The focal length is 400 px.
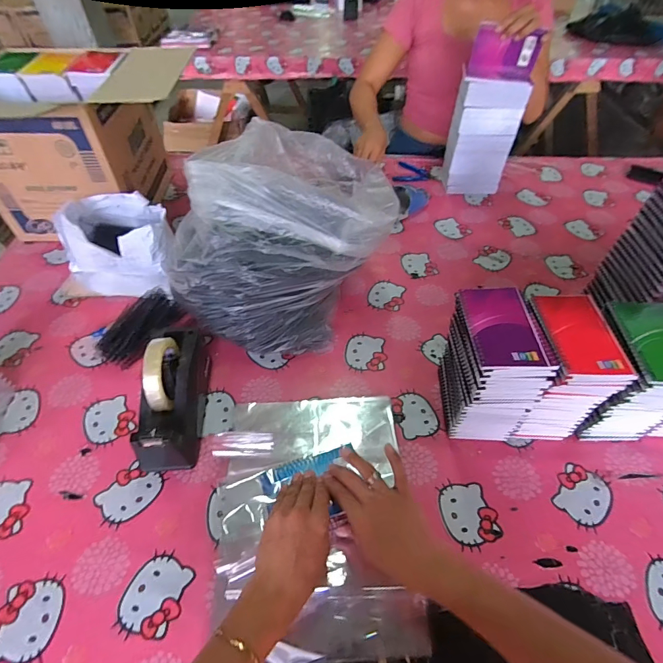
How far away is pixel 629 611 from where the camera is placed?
1.606 ft

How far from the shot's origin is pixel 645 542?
54.2 centimetres

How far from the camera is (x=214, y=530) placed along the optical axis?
53.8cm

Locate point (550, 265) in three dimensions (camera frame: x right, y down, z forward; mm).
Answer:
(503, -152, 910)

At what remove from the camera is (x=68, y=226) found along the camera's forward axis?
76.9 centimetres

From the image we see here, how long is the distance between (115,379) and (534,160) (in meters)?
1.276

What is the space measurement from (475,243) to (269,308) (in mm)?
550

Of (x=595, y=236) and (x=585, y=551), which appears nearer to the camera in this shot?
(x=585, y=551)

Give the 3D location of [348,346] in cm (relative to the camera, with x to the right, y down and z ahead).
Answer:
(3.3, 2.8, 73.9)

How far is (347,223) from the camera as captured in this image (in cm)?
64.4

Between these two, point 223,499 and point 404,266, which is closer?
point 223,499

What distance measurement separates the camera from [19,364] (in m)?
0.713

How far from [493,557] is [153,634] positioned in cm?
43.0

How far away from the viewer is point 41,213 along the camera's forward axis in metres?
0.876

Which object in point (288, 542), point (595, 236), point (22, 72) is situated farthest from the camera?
point (595, 236)

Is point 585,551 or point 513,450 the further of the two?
point 513,450

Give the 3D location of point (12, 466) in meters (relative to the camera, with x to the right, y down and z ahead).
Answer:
(-0.477, 0.202, 0.592)

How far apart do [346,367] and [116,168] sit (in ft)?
2.047

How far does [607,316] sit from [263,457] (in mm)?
536

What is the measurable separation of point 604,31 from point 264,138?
7.390ft

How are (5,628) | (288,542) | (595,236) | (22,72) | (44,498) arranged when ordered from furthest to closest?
1. (595,236)
2. (22,72)
3. (44,498)
4. (5,628)
5. (288,542)

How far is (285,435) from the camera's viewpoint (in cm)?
63.1

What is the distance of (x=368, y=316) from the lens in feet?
2.592
